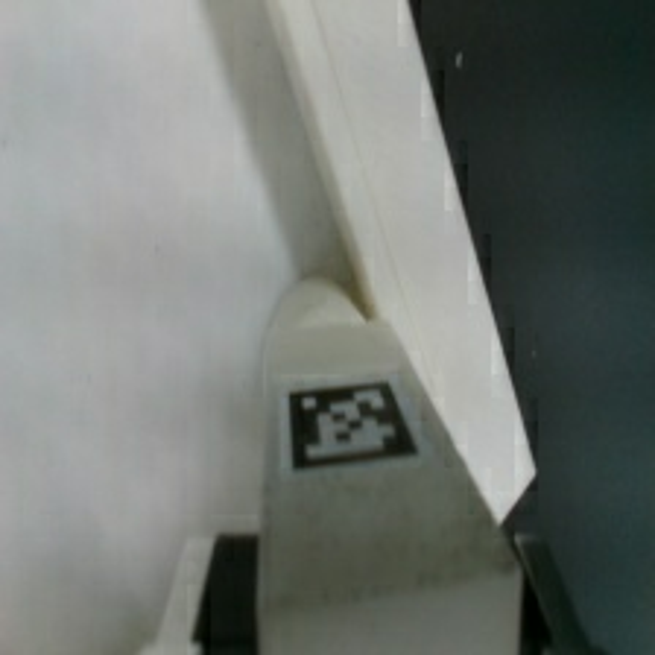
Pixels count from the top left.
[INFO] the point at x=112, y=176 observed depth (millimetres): 128
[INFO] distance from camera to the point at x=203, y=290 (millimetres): 137
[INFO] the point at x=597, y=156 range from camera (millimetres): 161
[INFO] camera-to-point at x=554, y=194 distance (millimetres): 159
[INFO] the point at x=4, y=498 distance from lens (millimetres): 132
